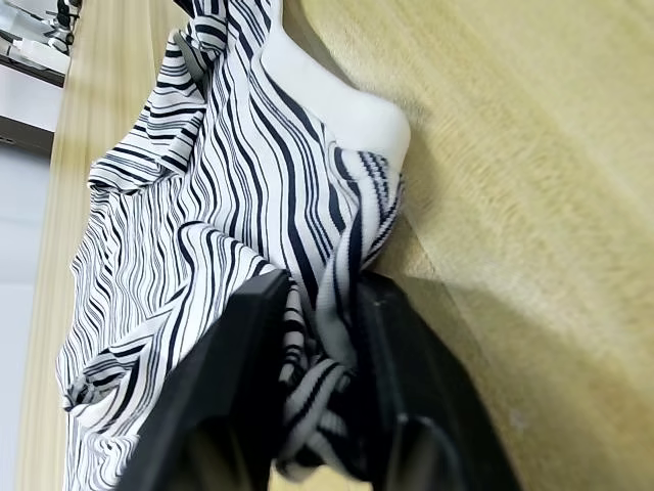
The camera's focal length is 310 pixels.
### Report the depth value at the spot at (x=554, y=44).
2.9 inches

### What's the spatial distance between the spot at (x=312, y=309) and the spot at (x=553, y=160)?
2.8 inches

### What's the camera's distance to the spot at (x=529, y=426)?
2.8 inches

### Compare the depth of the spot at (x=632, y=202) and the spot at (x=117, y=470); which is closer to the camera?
the spot at (x=632, y=202)

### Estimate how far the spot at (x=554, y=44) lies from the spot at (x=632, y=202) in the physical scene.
1.7 inches

